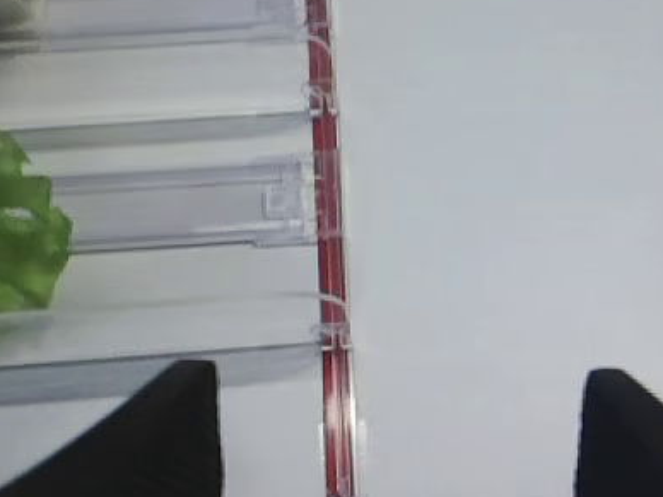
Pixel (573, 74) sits 36.0 cm from the camera.
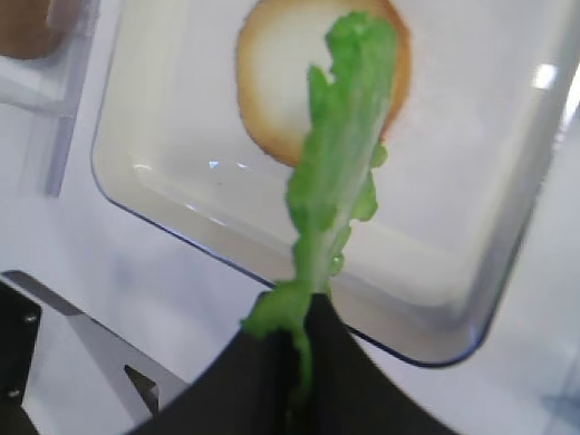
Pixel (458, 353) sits 25.5 cm from the camera.
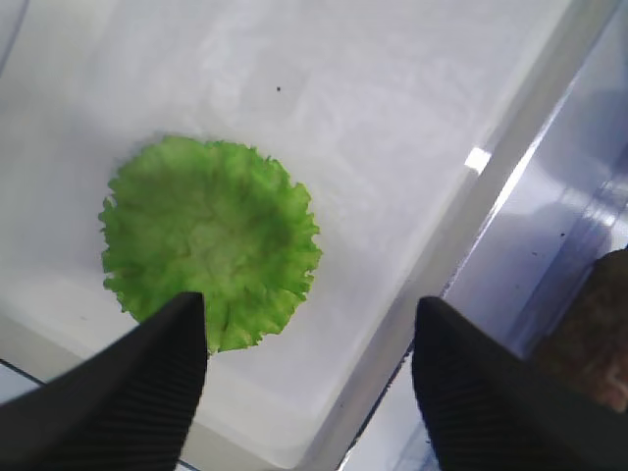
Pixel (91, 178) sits 27.3 cm from the camera.
